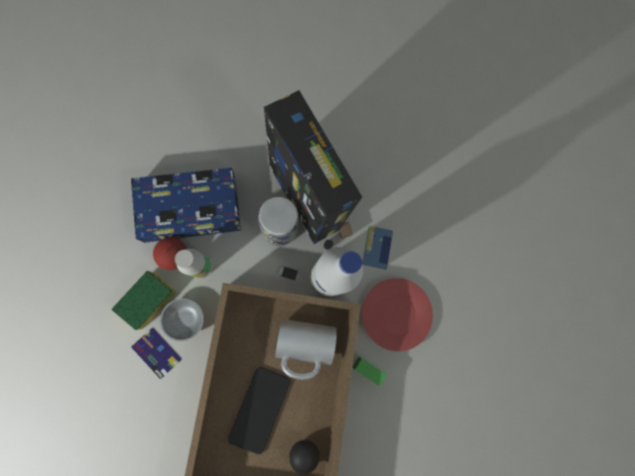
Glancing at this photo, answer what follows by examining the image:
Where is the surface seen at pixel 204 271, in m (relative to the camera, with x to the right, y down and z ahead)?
(-0.212, 0.063, 0.782)

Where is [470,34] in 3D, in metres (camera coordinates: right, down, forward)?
(0.366, -0.486, 0.978)

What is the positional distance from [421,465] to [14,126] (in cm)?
106.5

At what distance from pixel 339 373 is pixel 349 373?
62 mm

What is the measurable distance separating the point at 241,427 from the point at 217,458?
0.232 feet

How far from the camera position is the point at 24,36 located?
0.890m

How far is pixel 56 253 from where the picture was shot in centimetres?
82.1

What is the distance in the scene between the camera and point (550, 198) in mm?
924

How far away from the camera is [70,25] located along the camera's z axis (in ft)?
2.959

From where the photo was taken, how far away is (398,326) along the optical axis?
2.774ft

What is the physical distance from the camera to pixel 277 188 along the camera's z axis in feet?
2.880

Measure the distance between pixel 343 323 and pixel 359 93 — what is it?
20.07 inches

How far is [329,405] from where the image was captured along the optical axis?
81.1 centimetres

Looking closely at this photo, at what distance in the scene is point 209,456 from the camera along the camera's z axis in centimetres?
77.9

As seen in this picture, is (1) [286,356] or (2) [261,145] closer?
(1) [286,356]

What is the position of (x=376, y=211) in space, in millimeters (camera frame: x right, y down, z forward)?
(127, -56, 887)

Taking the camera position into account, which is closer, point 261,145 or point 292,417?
point 292,417

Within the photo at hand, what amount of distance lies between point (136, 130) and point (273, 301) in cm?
46.1

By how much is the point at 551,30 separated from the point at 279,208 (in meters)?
0.827

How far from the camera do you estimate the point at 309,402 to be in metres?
0.809
